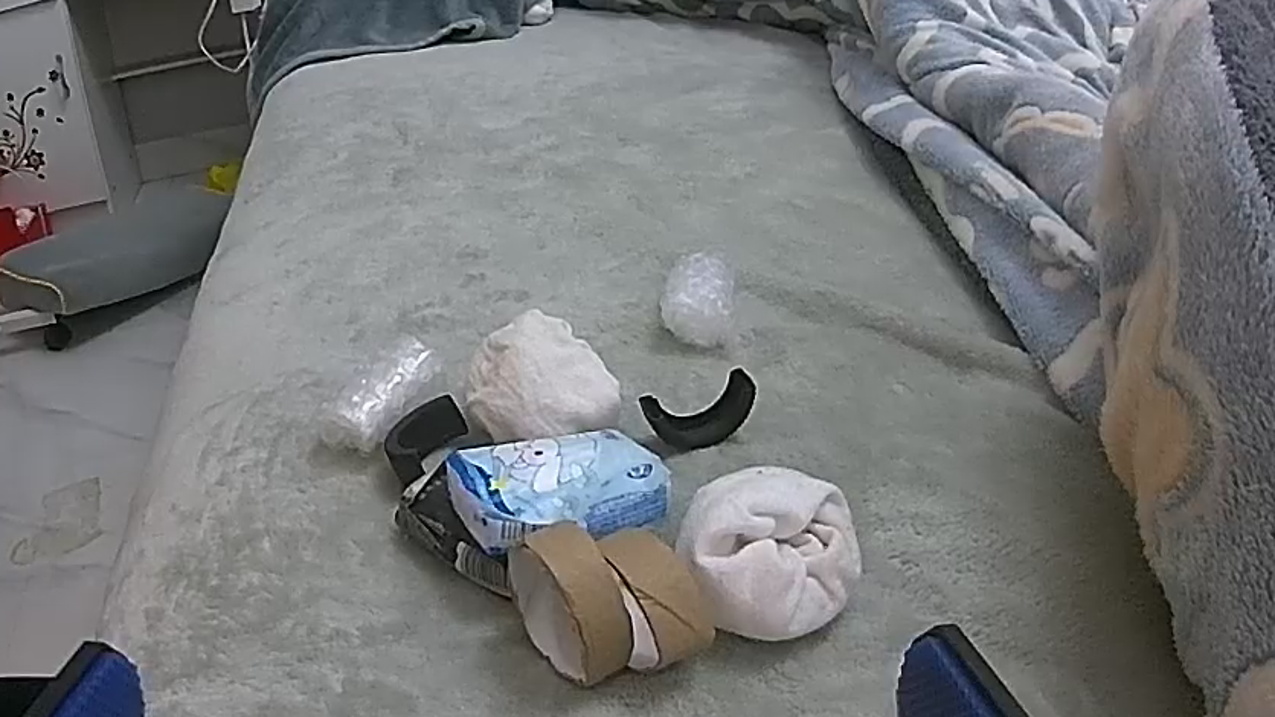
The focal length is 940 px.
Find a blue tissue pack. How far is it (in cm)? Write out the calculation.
Location: (598, 481)
Opposite edges: (453, 505), (668, 474)
Apparent span = √((668 − 453)² + (505 − 474)²) = 217 px
Physical span ≈ 7.9 cm
Depth = focal length × physical span ÷ apparent span = 940 × 7.9 ÷ 217 = 34.2 cm
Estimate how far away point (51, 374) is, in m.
1.38
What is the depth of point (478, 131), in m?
0.80
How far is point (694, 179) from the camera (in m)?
0.68
